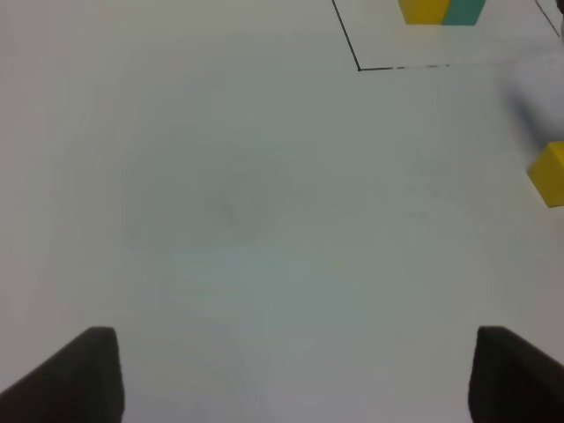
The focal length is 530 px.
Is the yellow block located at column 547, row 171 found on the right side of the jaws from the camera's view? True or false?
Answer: True.
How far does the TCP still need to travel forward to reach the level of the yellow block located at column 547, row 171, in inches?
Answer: Still 12.2 inches.
